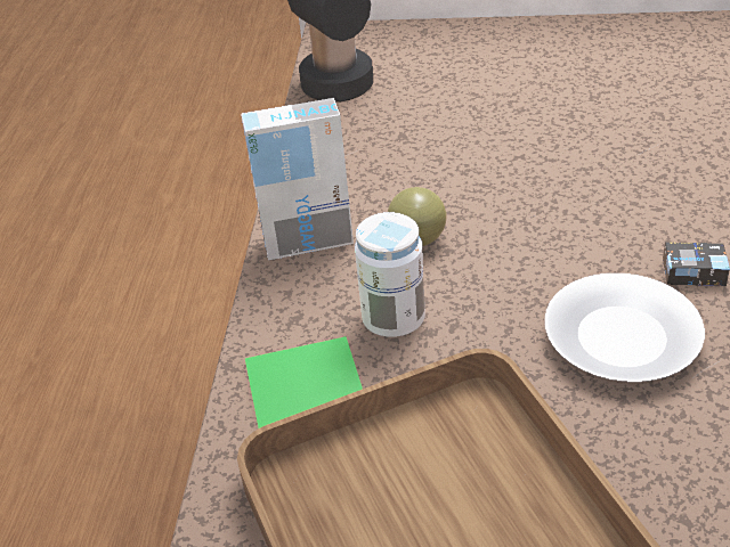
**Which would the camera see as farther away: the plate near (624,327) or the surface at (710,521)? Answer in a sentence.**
In terms of distance to the camera, between the plate near (624,327) and the surface at (710,521) the larger belongs to the plate near (624,327).

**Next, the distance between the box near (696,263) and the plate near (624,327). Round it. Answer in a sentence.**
The box near (696,263) and the plate near (624,327) are 11 cm apart.

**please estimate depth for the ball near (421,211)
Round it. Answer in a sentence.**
By my estimate, the ball near (421,211) is 106 cm from the camera.

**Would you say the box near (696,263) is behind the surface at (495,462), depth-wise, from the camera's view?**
Yes.

